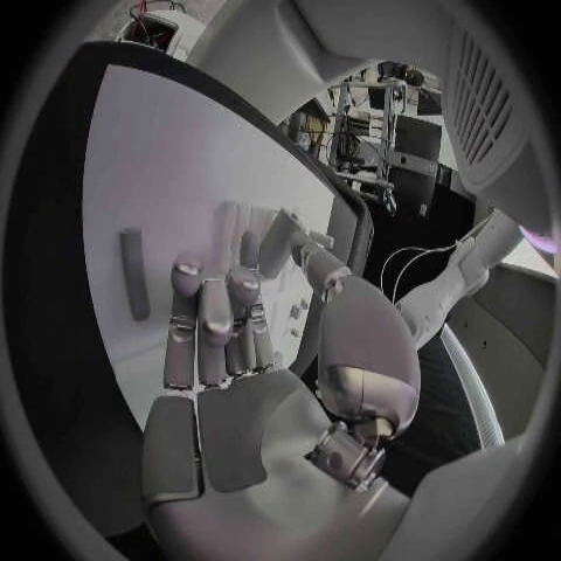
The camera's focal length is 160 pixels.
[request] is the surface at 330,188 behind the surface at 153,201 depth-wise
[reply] yes
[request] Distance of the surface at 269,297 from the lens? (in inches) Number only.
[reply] 9.3
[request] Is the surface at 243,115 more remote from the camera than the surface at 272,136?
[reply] no
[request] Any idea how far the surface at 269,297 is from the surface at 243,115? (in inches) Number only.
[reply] 7.5
